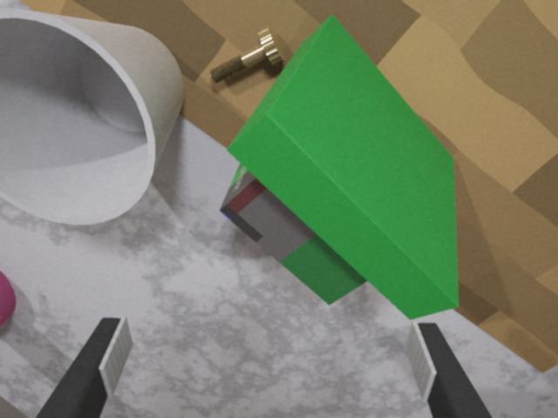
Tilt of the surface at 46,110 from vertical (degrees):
9
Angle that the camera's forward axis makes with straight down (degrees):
31
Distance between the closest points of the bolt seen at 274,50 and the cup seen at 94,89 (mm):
17
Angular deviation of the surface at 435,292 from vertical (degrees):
74
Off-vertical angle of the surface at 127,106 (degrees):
90
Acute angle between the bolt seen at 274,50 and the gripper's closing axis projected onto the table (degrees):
27
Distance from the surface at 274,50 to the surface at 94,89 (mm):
111
